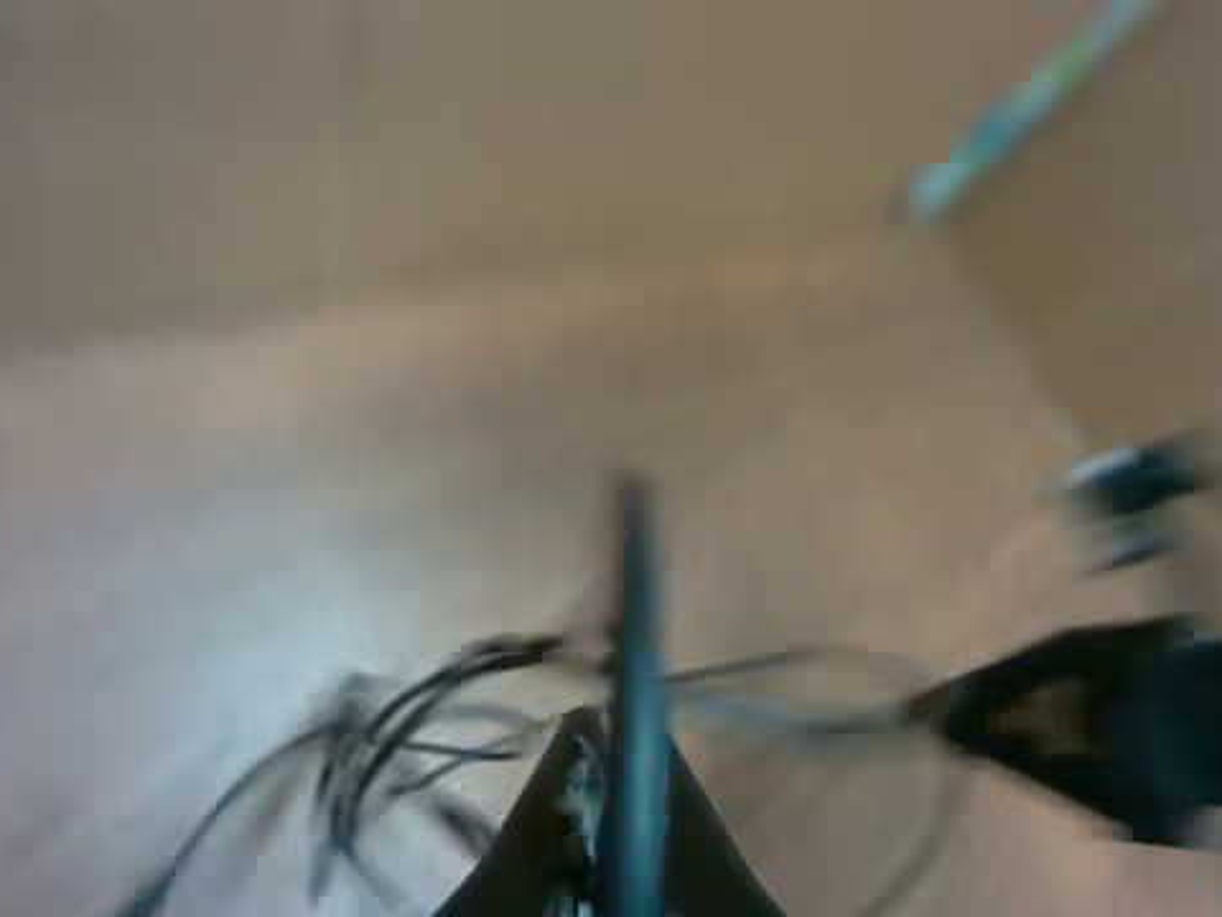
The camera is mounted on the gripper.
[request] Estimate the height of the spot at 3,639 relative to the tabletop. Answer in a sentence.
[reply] It's 0 millimetres up.
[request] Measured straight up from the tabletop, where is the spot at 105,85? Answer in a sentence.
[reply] Its height is 185 millimetres.
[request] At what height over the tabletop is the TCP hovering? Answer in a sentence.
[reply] I'd estimate 408 millimetres.
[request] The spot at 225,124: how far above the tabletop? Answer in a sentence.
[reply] Its height is 161 millimetres.
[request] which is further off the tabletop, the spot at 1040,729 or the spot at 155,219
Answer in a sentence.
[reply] The spot at 1040,729 is higher.
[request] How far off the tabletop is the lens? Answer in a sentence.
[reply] The camera is at 498 millimetres.
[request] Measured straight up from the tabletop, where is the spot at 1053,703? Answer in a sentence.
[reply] It's 288 millimetres up.
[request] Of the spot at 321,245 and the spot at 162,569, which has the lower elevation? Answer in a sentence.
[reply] The spot at 162,569 is lower.
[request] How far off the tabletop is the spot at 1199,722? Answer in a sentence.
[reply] It's 330 millimetres up.
